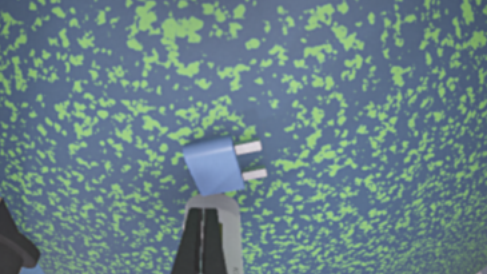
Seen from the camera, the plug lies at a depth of 14.9 centimeters.
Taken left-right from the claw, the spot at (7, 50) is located 12.3 centimeters left.
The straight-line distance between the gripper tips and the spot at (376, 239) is 22.3 centimeters.
